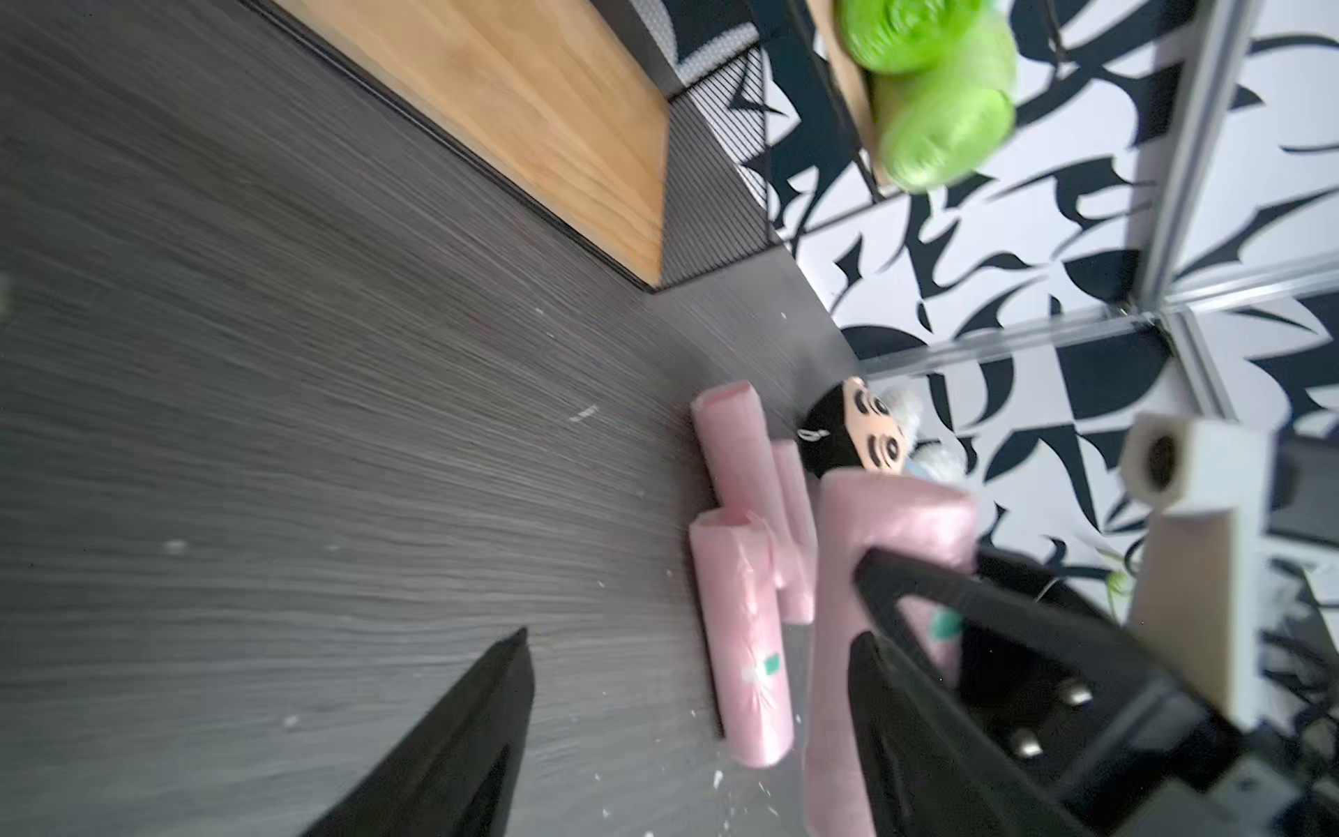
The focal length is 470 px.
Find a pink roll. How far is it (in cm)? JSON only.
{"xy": [727, 536], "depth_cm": 29.3}
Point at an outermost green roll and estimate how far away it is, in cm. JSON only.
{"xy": [946, 109], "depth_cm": 17.8}
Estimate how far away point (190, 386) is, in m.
0.133
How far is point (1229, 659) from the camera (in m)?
0.136
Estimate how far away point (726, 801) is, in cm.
30.8
